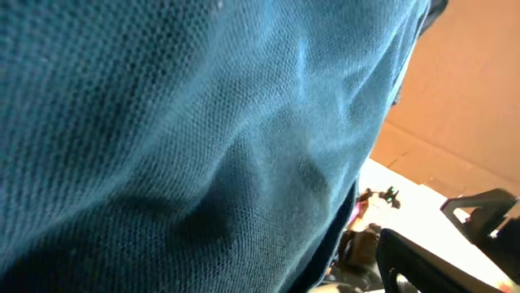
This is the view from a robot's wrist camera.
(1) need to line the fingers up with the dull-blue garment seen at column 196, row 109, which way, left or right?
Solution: Left
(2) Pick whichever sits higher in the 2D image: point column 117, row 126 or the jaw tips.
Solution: Point column 117, row 126
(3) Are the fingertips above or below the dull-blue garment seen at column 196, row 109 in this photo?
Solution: Below
